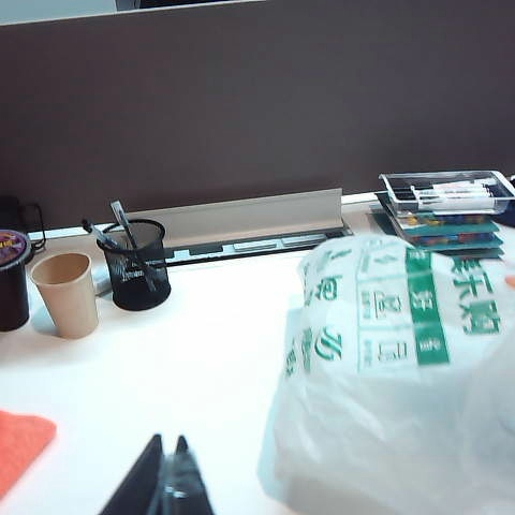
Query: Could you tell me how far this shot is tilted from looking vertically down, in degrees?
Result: 58 deg.
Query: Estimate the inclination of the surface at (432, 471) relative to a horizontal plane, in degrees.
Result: 65 deg.
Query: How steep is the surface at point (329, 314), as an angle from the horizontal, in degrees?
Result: 16 deg.
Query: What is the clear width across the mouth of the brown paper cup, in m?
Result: 0.07 m.
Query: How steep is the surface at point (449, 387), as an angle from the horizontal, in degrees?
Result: 31 deg.
